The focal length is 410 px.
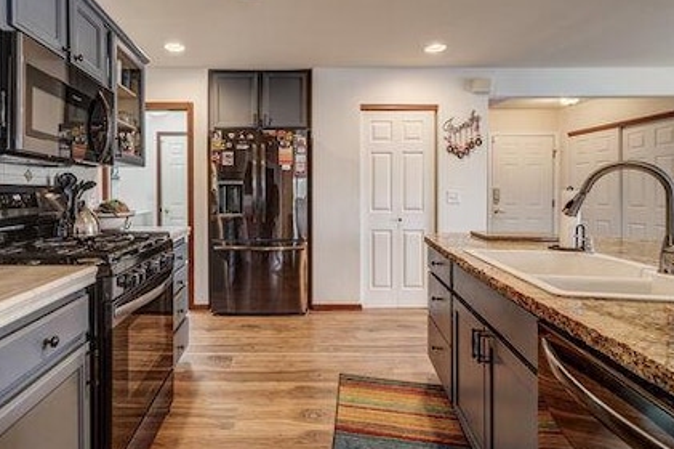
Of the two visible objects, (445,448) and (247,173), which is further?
(247,173)

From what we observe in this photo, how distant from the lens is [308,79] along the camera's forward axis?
3.90 metres

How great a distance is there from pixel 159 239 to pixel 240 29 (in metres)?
1.77

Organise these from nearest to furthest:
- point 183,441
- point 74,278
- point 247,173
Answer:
point 74,278, point 183,441, point 247,173

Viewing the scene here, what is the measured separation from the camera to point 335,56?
3.58m

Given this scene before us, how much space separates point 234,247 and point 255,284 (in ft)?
1.28

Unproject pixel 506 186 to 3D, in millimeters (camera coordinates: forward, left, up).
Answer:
(5869, -2322, 550)

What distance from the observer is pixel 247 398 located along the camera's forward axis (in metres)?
2.36

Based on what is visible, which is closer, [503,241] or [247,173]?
[503,241]

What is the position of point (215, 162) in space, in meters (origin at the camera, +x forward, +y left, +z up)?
(3.69, 1.14, 0.58)

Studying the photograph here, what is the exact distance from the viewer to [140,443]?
5.57 feet

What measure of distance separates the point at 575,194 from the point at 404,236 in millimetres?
2398

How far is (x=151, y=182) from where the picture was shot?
516 centimetres

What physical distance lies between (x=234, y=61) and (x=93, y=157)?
1.94 meters

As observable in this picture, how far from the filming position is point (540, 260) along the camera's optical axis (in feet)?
6.10

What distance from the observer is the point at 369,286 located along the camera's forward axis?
4219 mm

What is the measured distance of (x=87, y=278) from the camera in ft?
4.21

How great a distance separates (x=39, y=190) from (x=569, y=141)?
604 cm

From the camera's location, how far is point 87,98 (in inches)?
77.0

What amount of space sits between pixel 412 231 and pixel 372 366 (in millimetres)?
1740

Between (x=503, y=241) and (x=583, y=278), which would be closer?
(x=583, y=278)

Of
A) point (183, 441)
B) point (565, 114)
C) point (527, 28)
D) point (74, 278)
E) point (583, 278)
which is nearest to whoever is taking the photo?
point (74, 278)

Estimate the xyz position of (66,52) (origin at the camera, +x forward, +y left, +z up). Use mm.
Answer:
(1708, 1222, 777)
